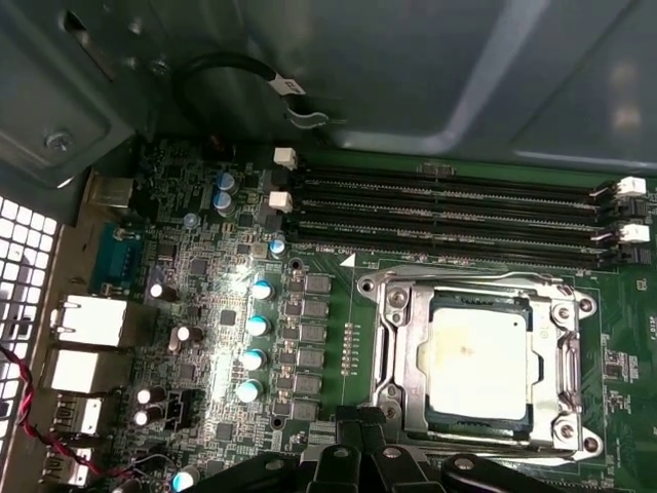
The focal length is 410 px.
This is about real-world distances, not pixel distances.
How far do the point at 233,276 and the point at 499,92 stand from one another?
0.13 m

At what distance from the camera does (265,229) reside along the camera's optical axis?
0.545 feet

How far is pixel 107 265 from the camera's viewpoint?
17.2cm

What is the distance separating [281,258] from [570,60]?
12.7cm

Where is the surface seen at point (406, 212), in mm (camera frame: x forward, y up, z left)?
(183, 18, -35)

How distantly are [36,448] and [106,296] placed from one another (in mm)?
60

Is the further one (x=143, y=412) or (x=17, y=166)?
(x=143, y=412)

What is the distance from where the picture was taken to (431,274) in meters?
0.18

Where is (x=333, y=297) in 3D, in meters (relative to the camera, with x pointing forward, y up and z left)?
(0.177, -0.020, -0.002)

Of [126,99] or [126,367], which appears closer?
[126,99]

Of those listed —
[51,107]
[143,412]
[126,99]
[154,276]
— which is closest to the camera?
[51,107]

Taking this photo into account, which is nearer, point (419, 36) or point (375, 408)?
point (419, 36)

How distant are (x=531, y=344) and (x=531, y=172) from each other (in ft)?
0.26

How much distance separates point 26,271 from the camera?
0.13 metres

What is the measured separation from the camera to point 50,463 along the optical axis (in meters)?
0.15

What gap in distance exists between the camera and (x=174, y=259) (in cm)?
18.2

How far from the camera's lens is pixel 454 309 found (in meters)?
0.17

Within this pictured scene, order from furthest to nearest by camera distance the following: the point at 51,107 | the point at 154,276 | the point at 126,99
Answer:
the point at 154,276 > the point at 126,99 > the point at 51,107

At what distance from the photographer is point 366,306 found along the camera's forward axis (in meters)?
0.18

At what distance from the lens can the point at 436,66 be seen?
0.14 meters

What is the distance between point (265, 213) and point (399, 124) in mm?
70

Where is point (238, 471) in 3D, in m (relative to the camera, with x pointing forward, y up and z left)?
(0.094, -0.052, 0.021)
